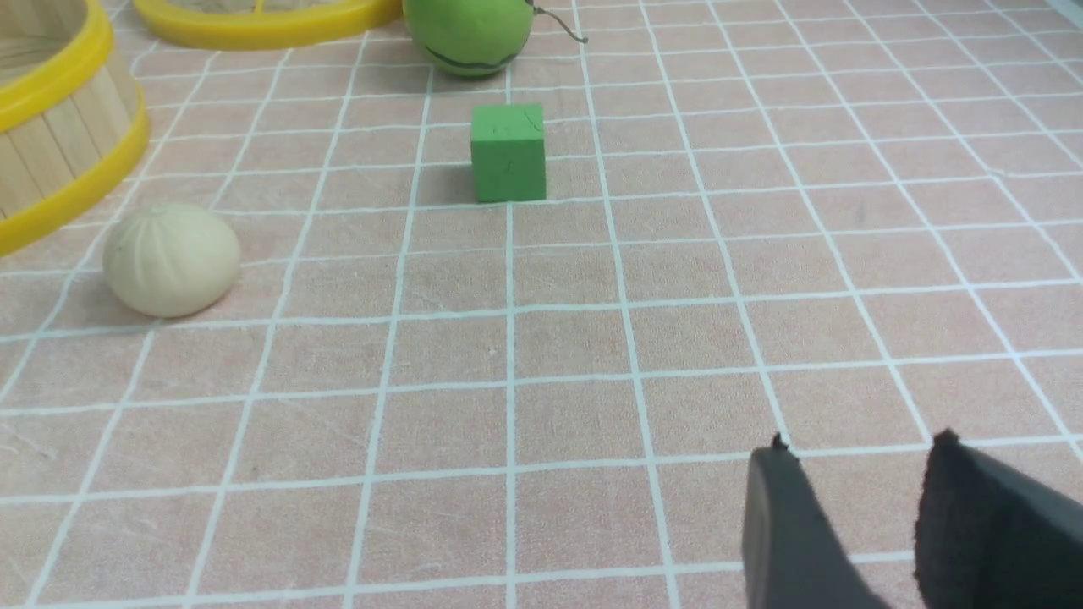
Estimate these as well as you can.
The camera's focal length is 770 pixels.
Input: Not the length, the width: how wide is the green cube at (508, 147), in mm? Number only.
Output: 34
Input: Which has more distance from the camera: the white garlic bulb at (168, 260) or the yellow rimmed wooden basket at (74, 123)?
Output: yellow rimmed wooden basket
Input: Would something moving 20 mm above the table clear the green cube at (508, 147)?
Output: No.
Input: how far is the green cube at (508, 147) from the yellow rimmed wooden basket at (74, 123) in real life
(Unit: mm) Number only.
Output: 209
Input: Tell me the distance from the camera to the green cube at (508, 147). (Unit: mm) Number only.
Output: 358
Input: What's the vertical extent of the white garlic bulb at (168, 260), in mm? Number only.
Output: 39
